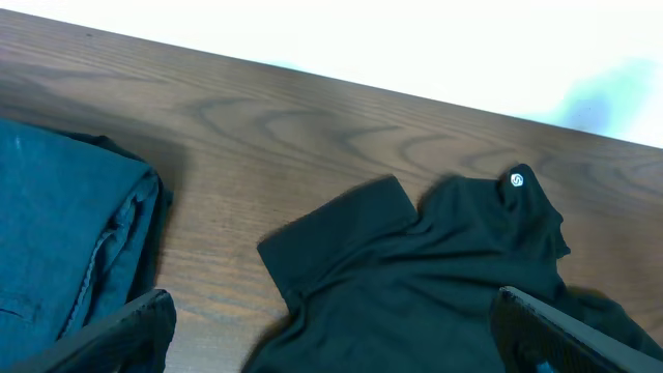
The distance between the camera and the point at x=646, y=59 comes out to 45.5 cm.
In this photo, of the point at x=460, y=132 and the point at x=201, y=217, the more distant one is the point at x=460, y=132.
The image puts the point at x=317, y=88 at a depth of 50.1 cm.
From the lens, the point at x=149, y=146 is about 40.7 cm away.
The point at x=427, y=309 is at a depth of 41.7 cm.
distance from the point at x=201, y=217 to the point at x=427, y=309 is roughly 29.6 cm
The Euclidean distance from the point at x=328, y=69 to the point at x=317, y=88 measures 3.3 cm.
